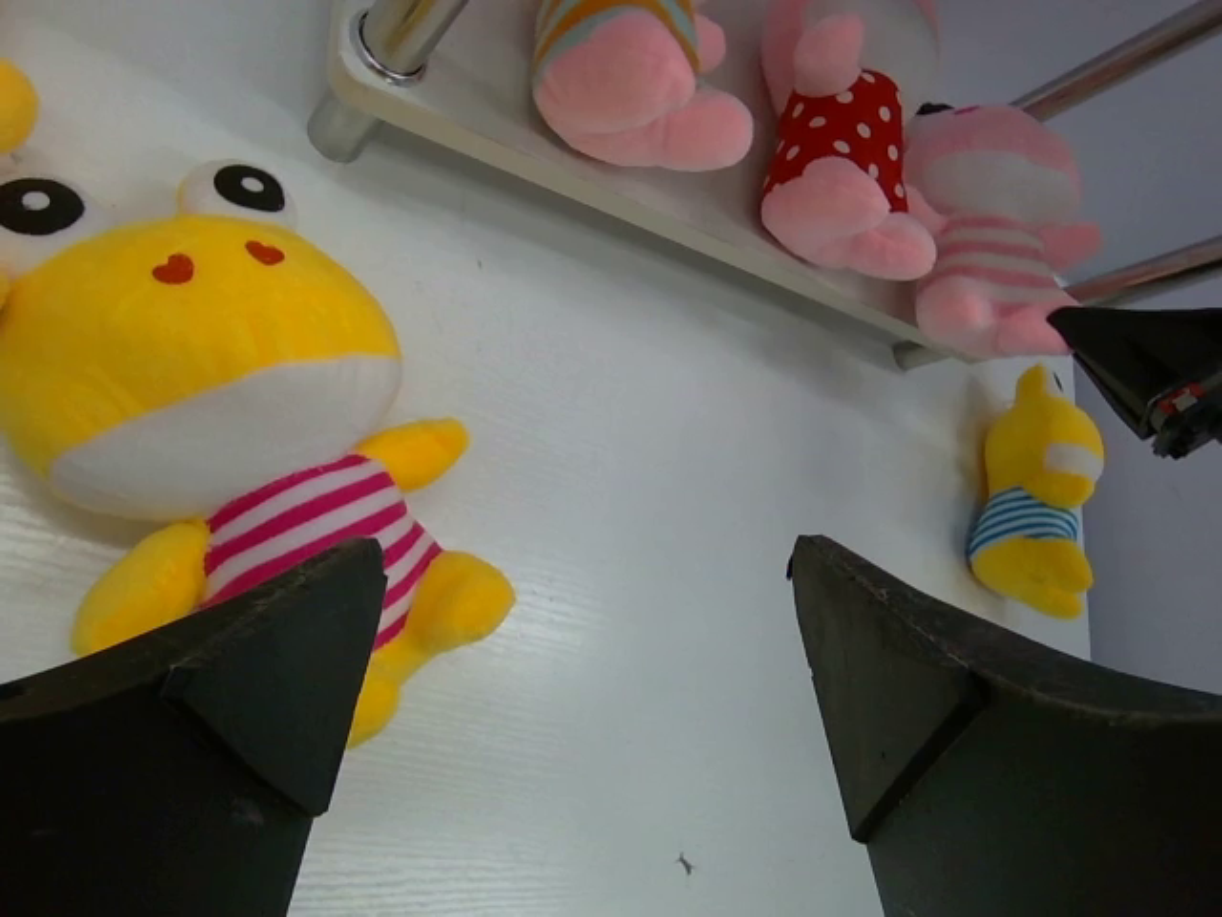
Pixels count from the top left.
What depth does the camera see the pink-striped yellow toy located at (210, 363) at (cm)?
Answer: 20.8 cm
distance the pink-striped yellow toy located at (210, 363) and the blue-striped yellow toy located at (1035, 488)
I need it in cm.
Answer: 59.3 cm
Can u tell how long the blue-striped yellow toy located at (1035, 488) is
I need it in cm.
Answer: 20.0 cm
